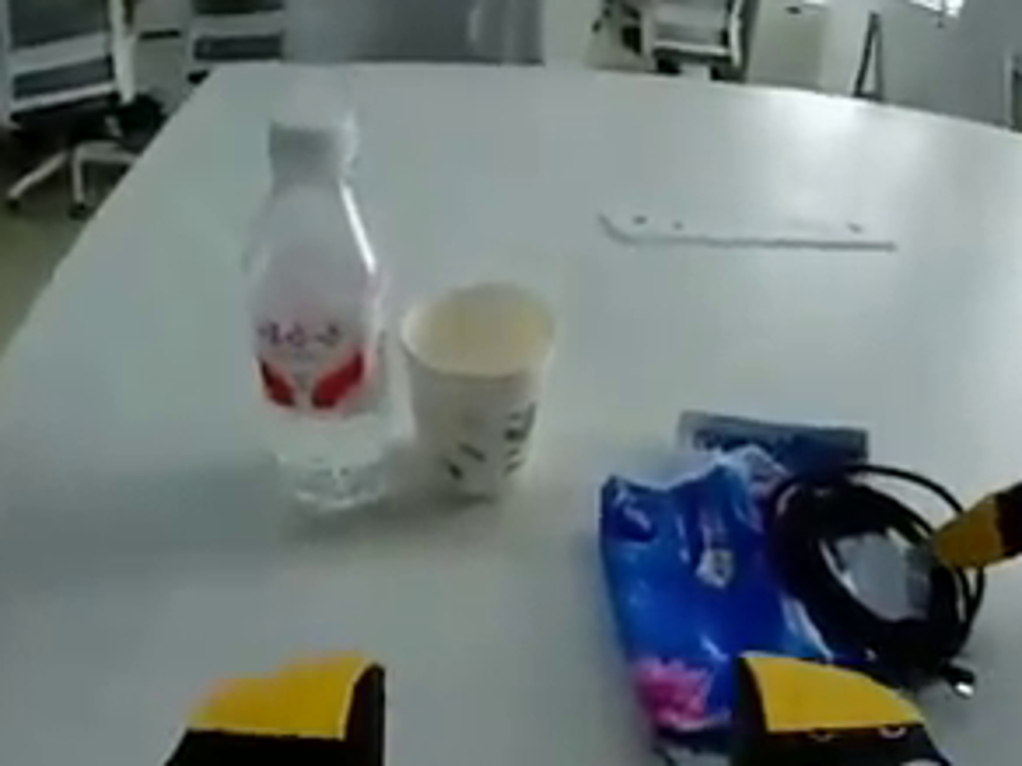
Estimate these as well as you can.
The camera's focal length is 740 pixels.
Input: the paper cup, width
Roughly is fine.
Output: Around 5 centimeters.
Input: I need the length of the paper cup. Roughly is fine.
Output: Around 10 centimeters.
Input: I want the one farther from the camera, the thin white strip or the paper cup.
Output: The thin white strip.
Input: Is the blue plastic packet nearer the camera than the white table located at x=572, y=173, or is it the reverse?
Output: The blue plastic packet.
